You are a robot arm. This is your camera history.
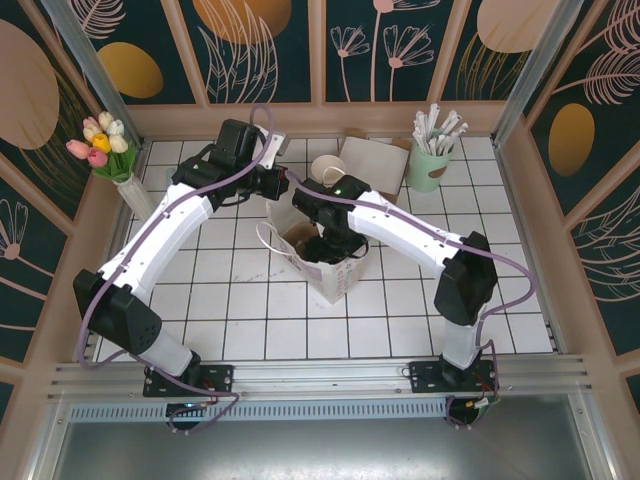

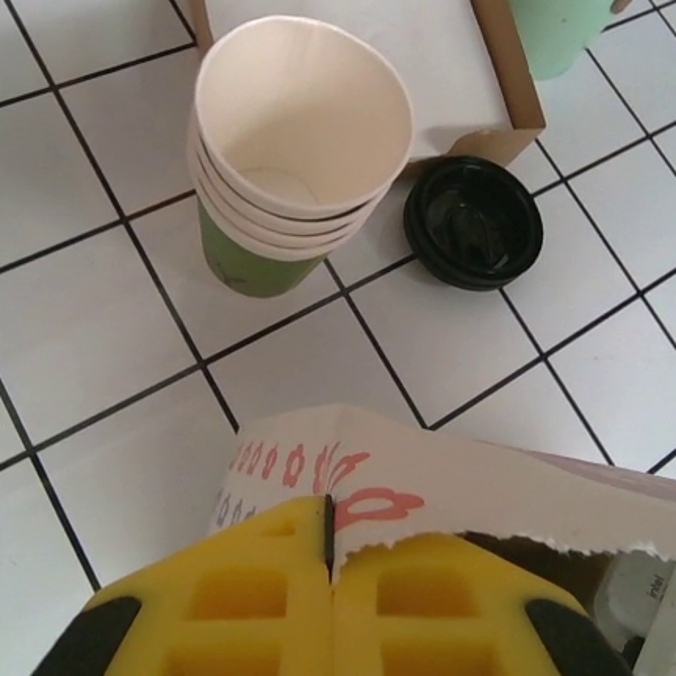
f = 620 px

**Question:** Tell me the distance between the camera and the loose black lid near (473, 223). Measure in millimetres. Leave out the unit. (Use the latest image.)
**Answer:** 410

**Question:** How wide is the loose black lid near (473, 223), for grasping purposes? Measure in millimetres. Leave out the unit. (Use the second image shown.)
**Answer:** 90

